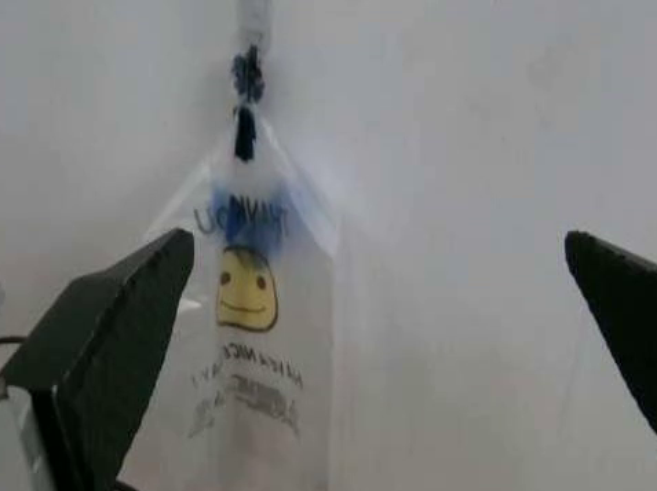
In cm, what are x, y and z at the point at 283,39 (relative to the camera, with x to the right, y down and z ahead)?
(-5.3, -18.0, 51.2)

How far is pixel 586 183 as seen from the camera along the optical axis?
0.452m

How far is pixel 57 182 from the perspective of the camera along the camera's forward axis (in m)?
0.640

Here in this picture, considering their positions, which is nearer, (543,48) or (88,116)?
(543,48)

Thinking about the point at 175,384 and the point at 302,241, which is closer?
the point at 302,241

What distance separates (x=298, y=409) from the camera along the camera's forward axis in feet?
1.831

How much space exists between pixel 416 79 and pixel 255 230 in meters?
0.234

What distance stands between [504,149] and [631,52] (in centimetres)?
13.2

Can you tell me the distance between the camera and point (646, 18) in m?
0.413

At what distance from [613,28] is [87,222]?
0.671 meters

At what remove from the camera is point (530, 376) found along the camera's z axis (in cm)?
50.2

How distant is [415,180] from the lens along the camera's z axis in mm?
500

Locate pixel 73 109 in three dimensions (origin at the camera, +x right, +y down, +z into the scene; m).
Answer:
(-0.352, -0.141, 0.611)

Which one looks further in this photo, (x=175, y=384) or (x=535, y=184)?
(x=175, y=384)

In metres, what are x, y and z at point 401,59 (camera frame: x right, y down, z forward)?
(0.080, -0.152, 0.481)

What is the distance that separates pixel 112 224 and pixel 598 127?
0.608 meters

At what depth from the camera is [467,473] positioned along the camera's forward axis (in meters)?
0.544

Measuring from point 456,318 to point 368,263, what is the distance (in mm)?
112

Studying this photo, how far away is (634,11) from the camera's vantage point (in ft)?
1.359

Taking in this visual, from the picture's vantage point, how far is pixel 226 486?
64.9 centimetres

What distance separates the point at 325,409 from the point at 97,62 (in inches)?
17.74
